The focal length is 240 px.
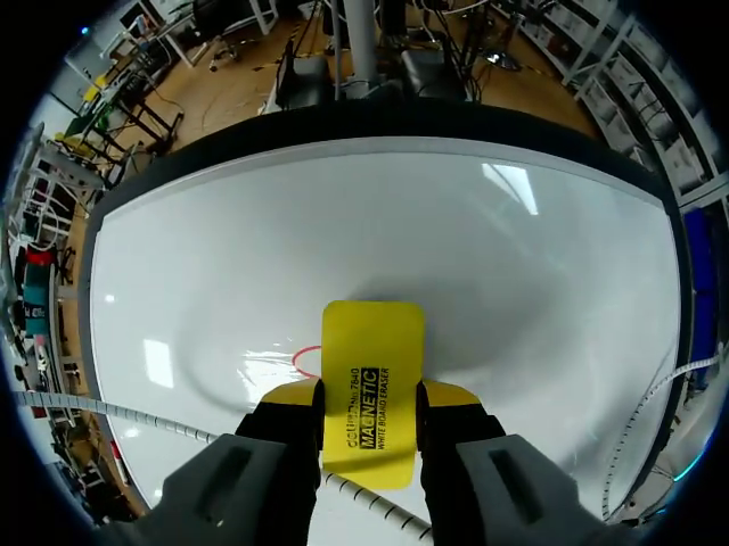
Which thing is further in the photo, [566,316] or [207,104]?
[207,104]

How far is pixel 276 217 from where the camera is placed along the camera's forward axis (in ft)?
0.497

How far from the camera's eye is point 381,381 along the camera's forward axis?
9.6cm

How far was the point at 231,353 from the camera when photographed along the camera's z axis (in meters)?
0.141

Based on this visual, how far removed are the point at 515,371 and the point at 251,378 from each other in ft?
0.581

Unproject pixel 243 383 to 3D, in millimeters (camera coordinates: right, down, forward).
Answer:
(-88, 73, 138)

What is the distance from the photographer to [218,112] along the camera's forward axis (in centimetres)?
111.9

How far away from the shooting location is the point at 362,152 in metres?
0.154

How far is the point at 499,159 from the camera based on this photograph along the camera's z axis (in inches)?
5.85

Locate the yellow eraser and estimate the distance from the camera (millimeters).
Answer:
(374, 361), 99 millimeters

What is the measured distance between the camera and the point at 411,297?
140 millimetres

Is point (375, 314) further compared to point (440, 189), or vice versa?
point (440, 189)

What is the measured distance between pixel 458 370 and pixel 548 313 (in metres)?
0.077

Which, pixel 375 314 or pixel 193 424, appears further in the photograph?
pixel 193 424

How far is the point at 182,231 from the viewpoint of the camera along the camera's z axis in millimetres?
157

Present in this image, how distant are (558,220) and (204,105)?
2.203m

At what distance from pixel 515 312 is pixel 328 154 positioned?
0.553 feet

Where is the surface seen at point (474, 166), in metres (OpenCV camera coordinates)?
(0.075, -0.081, 0.149)
